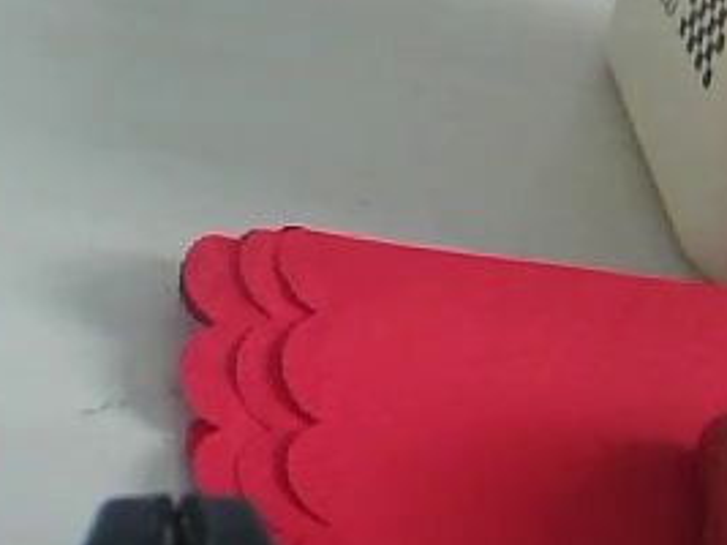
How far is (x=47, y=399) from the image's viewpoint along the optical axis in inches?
14.51

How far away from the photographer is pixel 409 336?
1.348ft

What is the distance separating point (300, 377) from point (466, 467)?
52 millimetres

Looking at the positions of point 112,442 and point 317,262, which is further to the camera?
point 317,262

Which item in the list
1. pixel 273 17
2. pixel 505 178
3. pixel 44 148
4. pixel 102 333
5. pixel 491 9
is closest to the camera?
pixel 102 333

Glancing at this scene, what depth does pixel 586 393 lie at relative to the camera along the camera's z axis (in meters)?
0.409

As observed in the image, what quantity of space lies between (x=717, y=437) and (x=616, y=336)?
5.8cm

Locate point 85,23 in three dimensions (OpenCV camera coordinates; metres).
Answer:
(-0.116, -0.105, 0.551)

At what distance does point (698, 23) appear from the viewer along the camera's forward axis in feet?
1.593

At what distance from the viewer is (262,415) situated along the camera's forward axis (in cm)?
37.2

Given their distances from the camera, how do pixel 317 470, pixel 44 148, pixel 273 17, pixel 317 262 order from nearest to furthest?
pixel 317 470
pixel 317 262
pixel 44 148
pixel 273 17

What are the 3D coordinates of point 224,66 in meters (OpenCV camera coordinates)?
(-0.057, -0.085, 0.546)

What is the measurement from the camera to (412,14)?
2.032 ft

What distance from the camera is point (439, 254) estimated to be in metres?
0.446

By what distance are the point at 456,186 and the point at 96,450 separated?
20.1cm

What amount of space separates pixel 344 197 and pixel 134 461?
159mm

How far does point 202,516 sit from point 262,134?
0.407 m

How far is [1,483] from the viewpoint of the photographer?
34.0cm

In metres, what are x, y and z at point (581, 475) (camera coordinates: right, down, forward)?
(0.059, 0.055, 0.382)

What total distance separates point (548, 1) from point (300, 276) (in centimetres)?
29.2

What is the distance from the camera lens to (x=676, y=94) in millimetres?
500

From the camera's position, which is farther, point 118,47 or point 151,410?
point 118,47

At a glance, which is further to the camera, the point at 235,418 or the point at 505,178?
the point at 505,178
